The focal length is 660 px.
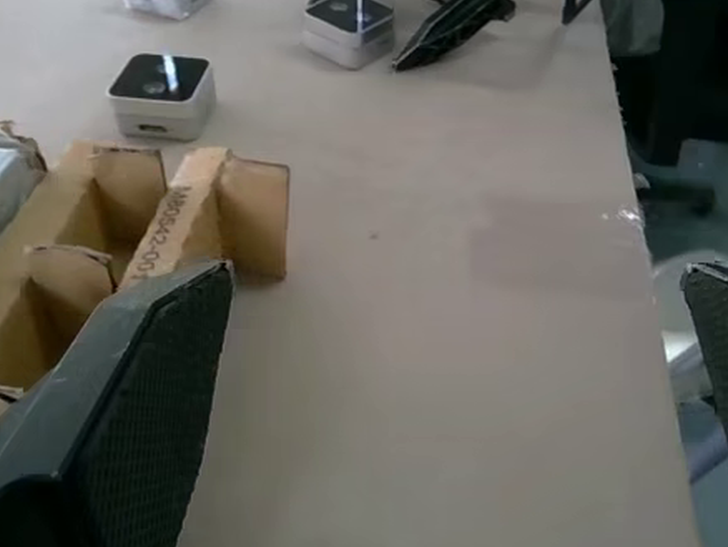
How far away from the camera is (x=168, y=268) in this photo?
0.673 feet

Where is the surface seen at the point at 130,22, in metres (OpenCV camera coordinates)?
(-0.135, -0.146, 0.376)

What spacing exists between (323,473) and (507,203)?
0.474ft

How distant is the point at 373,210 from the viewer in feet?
0.910

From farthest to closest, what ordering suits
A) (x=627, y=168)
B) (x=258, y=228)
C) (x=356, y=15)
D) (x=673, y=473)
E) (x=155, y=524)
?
(x=356, y=15)
(x=627, y=168)
(x=258, y=228)
(x=673, y=473)
(x=155, y=524)

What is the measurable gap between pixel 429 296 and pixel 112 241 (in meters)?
0.120

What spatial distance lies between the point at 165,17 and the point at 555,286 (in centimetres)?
27.9

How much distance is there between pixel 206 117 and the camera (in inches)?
12.52

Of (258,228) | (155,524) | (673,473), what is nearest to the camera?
(155,524)

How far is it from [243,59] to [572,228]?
0.661 feet

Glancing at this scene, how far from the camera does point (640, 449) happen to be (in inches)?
8.04

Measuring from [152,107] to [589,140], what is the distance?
8.21 inches

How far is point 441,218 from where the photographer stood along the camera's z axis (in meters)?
0.275

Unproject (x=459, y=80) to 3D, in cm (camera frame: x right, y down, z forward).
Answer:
(5.2, -10.5, 34.9)

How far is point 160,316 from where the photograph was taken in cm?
7.6

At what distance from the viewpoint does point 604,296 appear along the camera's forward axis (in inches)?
9.73

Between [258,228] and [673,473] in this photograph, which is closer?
[673,473]

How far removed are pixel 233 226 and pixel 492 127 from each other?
0.150 meters

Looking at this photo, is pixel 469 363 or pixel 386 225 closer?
pixel 469 363

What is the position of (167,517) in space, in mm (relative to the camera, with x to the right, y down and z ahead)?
(-23, 28, 78)

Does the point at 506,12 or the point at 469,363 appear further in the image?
the point at 506,12

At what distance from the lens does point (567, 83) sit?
349mm

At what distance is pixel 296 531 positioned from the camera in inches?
7.34
